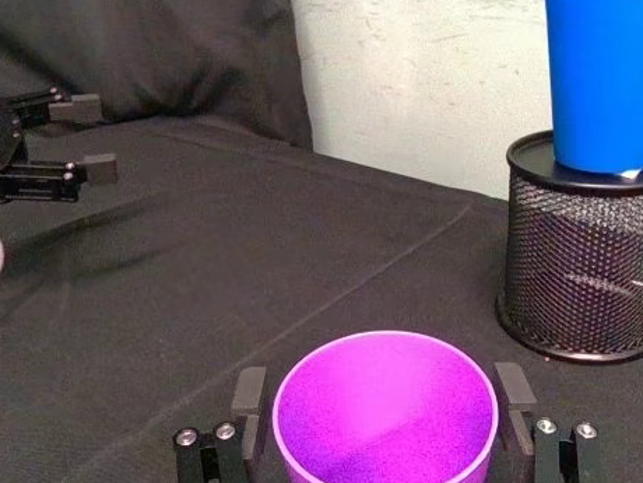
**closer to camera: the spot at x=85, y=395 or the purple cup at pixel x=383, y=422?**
The purple cup at pixel x=383, y=422.

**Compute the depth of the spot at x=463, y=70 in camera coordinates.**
74.7cm.

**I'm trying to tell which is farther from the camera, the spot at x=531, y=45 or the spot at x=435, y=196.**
The spot at x=531, y=45.

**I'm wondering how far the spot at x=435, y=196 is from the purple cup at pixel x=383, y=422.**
33.1cm.

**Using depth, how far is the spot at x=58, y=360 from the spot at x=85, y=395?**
4.3cm.

